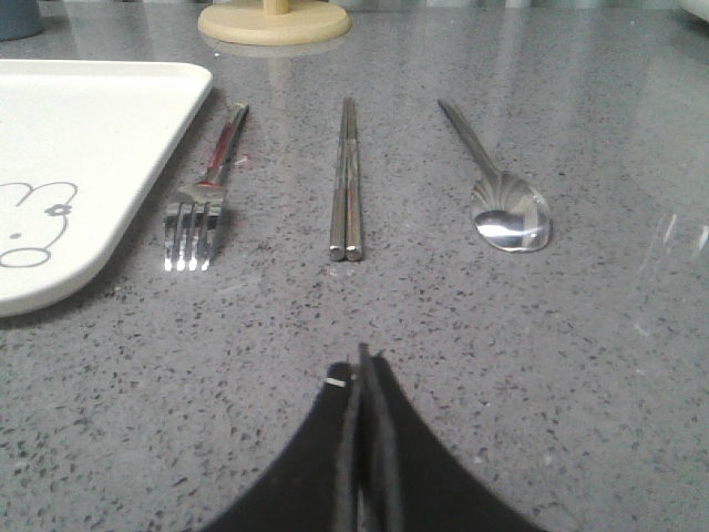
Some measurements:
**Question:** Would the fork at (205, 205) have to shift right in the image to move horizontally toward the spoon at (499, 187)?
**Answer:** Yes

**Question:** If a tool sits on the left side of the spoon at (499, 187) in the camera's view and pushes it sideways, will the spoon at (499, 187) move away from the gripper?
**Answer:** Yes

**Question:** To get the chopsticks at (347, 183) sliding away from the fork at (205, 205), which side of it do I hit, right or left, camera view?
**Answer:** Left

